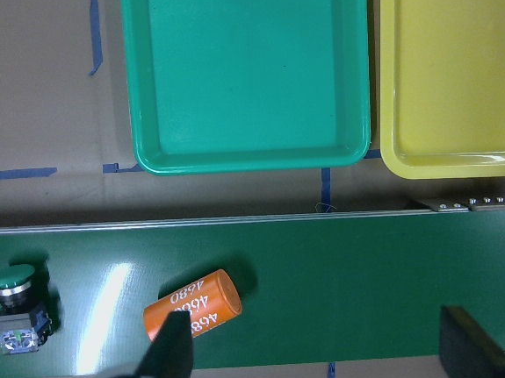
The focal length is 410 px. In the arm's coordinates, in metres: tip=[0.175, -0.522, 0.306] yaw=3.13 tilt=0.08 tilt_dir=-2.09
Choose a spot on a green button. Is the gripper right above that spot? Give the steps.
Green button: at (14, 275)
Spot straight below the gripper: (286, 218)
Gap right in the picture ≈ -0.260 m
Gap up in the picture ≈ -0.047 m
Picture right, in the arm's axes = (cos(yaw), sin(yaw)) = (cos(3.13), sin(3.13)) = (-1.000, 0.012)
Picture up, in the arm's axes = (-sin(yaw), cos(yaw)) = (-0.012, -1.000)
Move = gap right × picture right + gap up × picture up = -0.260 × (-1.000, 0.012) + (-0.047) × (-0.012, -1.000) = (0.261, 0.044) m
Target = tip + move = (0.175, -0.522) + (0.261, 0.044) = (0.436, -0.478) m
Length of the move = √(0.261² + 0.044²) = 0.265 m
Lined up (within 0.02 m)? 0.265 ≥ 0.02, so no
